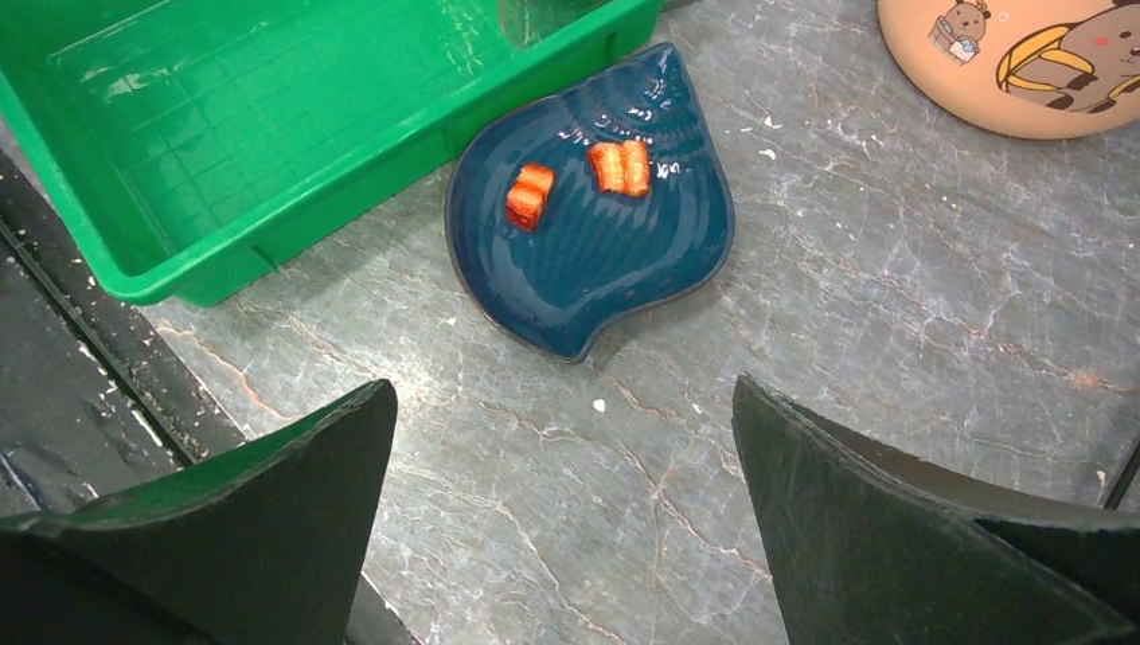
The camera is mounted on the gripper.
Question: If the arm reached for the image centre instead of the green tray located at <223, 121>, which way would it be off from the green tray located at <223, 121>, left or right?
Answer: Right

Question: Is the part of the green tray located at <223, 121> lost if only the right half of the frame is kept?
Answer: Yes

